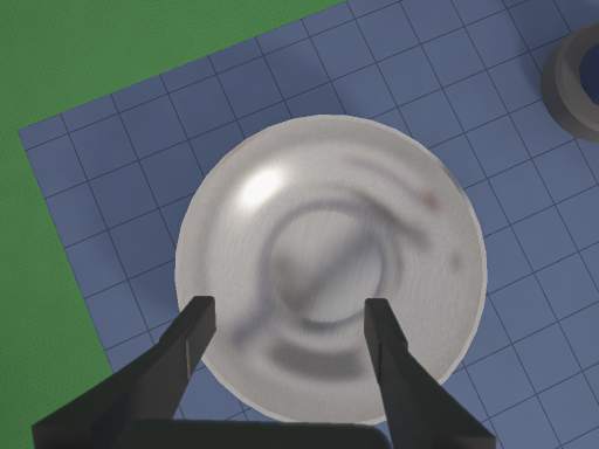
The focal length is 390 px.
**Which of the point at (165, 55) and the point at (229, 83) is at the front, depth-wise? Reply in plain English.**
The point at (229, 83) is closest.

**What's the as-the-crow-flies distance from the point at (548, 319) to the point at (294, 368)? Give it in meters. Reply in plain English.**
0.191 metres

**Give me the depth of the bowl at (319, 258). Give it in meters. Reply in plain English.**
Close to 0.283 metres.

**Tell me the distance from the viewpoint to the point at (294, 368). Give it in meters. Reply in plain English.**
Depth: 0.262 metres.

